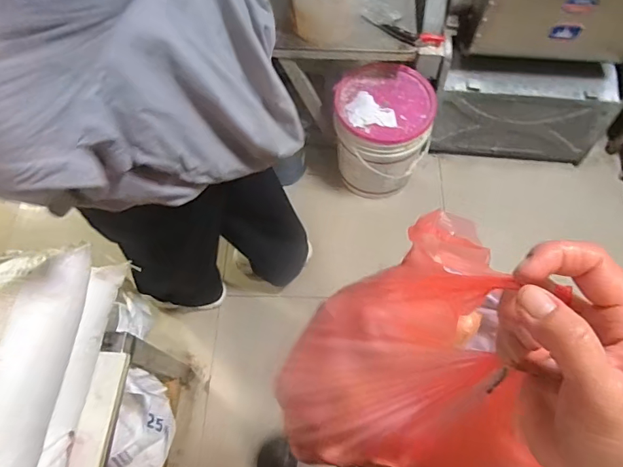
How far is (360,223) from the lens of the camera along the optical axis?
1831mm

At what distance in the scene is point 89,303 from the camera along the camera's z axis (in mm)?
848

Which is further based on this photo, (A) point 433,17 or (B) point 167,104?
(A) point 433,17

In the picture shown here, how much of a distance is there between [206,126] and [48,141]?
0.227 m

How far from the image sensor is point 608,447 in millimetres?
184

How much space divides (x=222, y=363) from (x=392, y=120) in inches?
39.01

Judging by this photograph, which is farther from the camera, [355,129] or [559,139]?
[559,139]

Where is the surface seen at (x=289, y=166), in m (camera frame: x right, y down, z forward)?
(-0.080, -0.255, 1.688)

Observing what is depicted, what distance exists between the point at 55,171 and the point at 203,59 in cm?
25.5

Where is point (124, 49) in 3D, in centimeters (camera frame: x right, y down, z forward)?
(-21.9, -21.8, 53.7)

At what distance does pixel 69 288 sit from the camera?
79.1 cm

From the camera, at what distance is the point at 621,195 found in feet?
6.058

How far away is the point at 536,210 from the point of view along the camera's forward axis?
6.735ft

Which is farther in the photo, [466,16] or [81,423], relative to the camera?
[466,16]

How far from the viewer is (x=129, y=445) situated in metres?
1.128

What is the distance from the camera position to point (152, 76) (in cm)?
57.8

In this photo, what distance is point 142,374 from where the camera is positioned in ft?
3.498

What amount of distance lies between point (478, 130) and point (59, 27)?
1589 millimetres

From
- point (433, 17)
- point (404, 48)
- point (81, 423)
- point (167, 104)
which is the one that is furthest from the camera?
point (433, 17)

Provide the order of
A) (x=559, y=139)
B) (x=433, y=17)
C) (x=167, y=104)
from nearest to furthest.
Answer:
(x=167, y=104) → (x=433, y=17) → (x=559, y=139)

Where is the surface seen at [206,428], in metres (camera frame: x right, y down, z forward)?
(-0.338, 0.634, 1.460)

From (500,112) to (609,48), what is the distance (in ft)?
1.280

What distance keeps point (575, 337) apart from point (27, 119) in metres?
0.511
